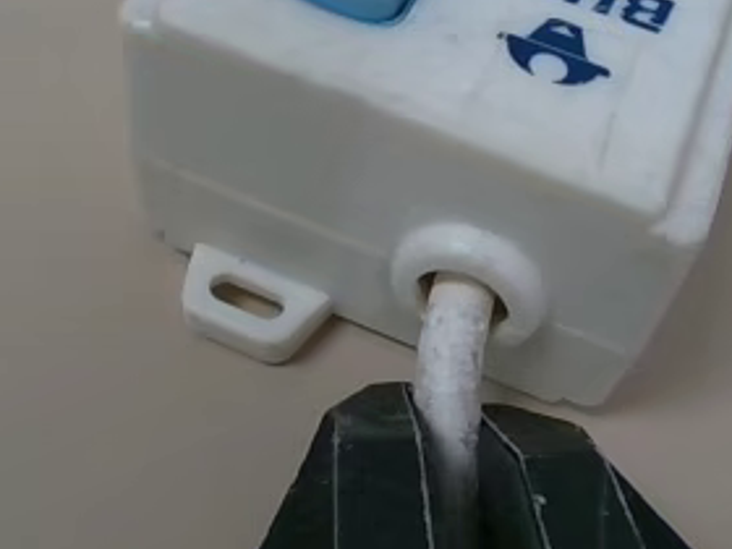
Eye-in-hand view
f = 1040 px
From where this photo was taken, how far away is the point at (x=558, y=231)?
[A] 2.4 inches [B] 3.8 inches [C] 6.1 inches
B

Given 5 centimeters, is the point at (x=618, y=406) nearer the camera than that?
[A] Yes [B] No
B

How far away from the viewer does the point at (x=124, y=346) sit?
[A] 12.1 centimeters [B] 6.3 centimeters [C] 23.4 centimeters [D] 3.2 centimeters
A

